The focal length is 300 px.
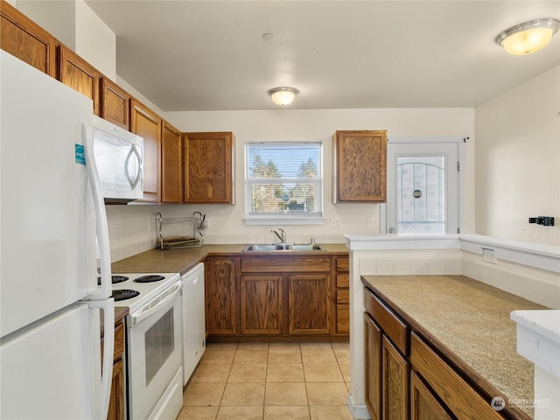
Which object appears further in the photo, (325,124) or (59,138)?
(325,124)

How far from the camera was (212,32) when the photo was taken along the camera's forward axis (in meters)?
1.98

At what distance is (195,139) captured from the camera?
3223 mm

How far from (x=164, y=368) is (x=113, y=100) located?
1649mm

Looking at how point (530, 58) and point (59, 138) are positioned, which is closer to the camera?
point (59, 138)

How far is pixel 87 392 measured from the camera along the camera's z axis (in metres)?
0.80

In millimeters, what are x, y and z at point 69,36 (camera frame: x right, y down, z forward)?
(-1140, -941, 1631)

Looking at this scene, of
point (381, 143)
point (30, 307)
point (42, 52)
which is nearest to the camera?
point (30, 307)

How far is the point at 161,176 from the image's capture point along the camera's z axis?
104 inches

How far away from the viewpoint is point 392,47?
219cm

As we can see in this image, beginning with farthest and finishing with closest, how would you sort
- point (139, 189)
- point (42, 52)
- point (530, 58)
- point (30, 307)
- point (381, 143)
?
point (381, 143)
point (530, 58)
point (139, 189)
point (42, 52)
point (30, 307)

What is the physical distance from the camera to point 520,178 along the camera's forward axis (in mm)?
2875

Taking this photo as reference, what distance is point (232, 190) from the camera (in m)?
3.27

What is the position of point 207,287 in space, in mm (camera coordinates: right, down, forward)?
(-709, 760, 2957)

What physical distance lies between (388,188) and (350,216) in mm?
563

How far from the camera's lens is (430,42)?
2127 mm

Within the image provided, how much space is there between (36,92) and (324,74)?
2346 mm

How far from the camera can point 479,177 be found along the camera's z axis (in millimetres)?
3453

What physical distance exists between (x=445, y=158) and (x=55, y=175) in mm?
3794

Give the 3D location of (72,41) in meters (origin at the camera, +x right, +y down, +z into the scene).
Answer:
(-1.12, -0.91, 1.63)

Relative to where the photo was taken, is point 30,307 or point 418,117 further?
point 418,117

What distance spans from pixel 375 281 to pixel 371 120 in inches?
93.6

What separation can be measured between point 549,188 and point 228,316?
3.09 metres
